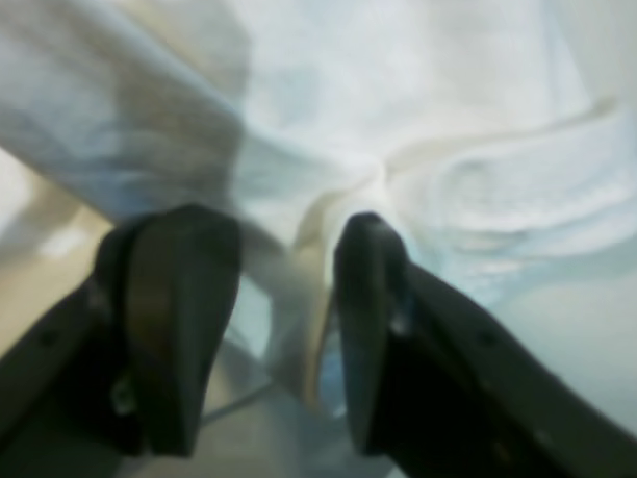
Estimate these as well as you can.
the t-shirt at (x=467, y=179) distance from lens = 11.2 cm
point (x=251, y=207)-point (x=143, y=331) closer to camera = point (x=143, y=331)
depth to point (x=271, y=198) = 11.6 cm
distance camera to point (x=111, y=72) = 11.0 cm
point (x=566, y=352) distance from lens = 13.8 cm
